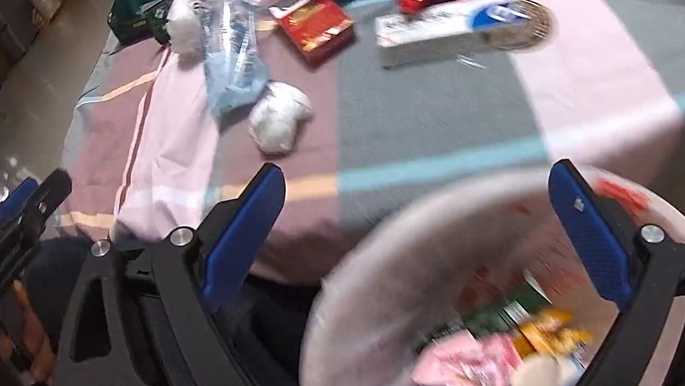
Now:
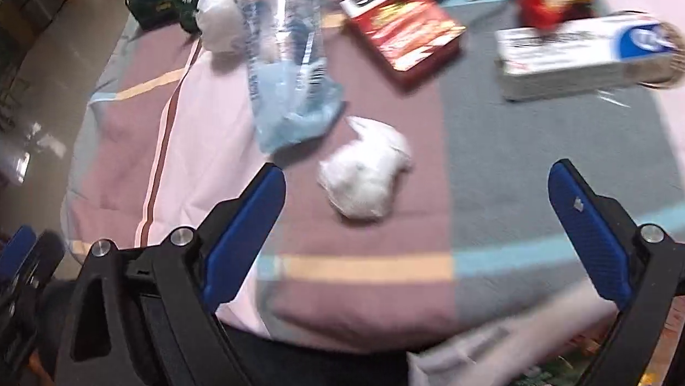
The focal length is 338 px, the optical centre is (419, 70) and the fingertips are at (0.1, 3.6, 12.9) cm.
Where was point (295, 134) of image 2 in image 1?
[234, 101]
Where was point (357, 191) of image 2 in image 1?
[269, 128]
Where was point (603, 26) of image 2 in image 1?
[463, 7]
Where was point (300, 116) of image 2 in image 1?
[238, 87]
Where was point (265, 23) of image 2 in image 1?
[215, 25]
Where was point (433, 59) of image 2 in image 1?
[332, 43]
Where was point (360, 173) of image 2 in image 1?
[271, 115]
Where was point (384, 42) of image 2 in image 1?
[297, 33]
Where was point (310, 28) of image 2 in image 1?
[247, 27]
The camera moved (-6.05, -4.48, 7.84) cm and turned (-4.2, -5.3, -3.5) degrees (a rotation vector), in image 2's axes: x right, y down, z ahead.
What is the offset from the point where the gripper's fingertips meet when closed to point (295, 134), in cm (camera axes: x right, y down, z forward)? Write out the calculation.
Same point in image 1: (234, 101)
Lens distortion: significant, but it mostly cancels in the depth
Corrected for the turn = (234, 101) rotated by (4.2, 5.3, 3.5) degrees = (272, 65)
Parallax in y = 65 - 134 = -69 px
Pixels from centre = 65 - 70 = -5 px
Depth = (focal length * move down - pixels from centre * move ahead) / parallax = (338 * (-4.48) - (-5) * 7.84) / (-69) = (-1514.24 - (-39.2)) / (-69) = -1475.04 / (-69) = 21.4 cm
Right of the camera ≈ -8.3 cm
Down from the camera ≈ 4.3 cm
From the fingertips = (right, down, depth) - fingertips = (-8.3, 4.3, 21.4) - (0.1, 3.6, 12.9) = (-8.4, 0.7, 8.5) cm
Between the fingers? no
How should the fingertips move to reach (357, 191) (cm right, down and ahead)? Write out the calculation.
Same point in image 1: (269, 128)
Lens distortion: small
Corrected for the turn = (269, 128) rotated by (4.2, 5.3, 3.5) degrees = (304, 93)
Parallax in y = 93 - 191 = -98 px
Pixels from centre = 93 - 70 = 23 px
Depth = (focal length * move down - pixels from centre * move ahead) / parallax = (338 * (-4.48) - 23 * 7.84) / (-98) = (-1514.24 - 180.32) / (-98) = -1694.56 / (-98) = 17.3 cm
Right of the camera ≈ -3.4 cm
Down from the camera ≈ 6.5 cm
From the fingertips = (right, down, depth) - fingertips = (-3.4, 6.5, 17.3) - (0.1, 3.6, 12.9) = (-3.5, 2.9, 4.4) cm
Between the fingers? no
